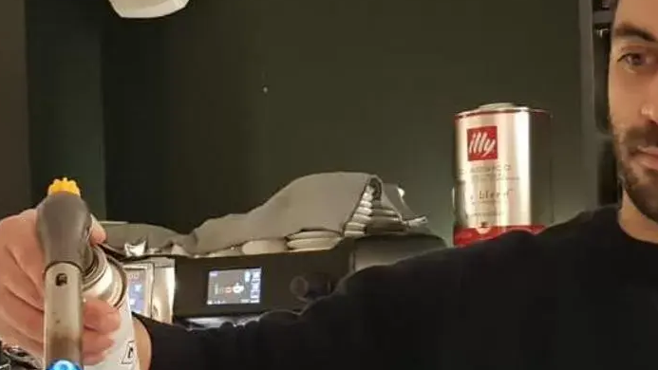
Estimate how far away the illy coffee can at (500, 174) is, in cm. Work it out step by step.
Edge pixels: (496, 102), (495, 237)
Real size ≈ 21.2 cm
Apparent size = sqrt((496 - 495)^2 + (237 - 102)^2) = 135 px
Focal length ≈ 1380 px
Depth = focal length * real size / apparent size = 1380 * 21.2 / 135 = 216.7 cm
